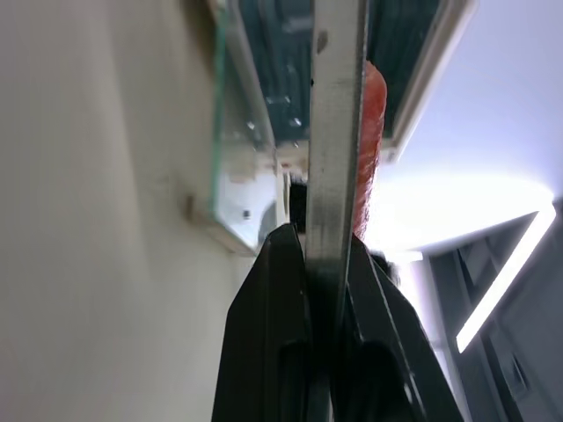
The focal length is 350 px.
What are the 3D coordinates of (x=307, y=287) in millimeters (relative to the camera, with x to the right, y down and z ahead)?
(5, 14, 65)

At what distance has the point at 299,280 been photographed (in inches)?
2.59

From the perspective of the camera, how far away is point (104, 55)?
0.148m

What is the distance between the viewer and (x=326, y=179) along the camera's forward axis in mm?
61

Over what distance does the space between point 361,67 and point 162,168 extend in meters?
0.157

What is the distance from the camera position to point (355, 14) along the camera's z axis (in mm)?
57

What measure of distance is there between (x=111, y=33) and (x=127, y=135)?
45 millimetres

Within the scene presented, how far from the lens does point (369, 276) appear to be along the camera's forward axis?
0.221ft

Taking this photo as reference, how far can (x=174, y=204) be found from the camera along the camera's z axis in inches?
8.03

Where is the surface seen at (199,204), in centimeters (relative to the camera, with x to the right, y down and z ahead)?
(-5.6, -0.5, 23.6)

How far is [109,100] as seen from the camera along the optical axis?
0.151 metres

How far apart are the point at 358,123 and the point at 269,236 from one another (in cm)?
3.3

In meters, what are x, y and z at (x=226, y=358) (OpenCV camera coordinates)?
(-0.009, 0.024, 0.057)

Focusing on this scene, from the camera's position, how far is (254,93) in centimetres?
38.5

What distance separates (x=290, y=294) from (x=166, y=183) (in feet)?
0.500

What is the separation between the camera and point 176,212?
20.6 centimetres
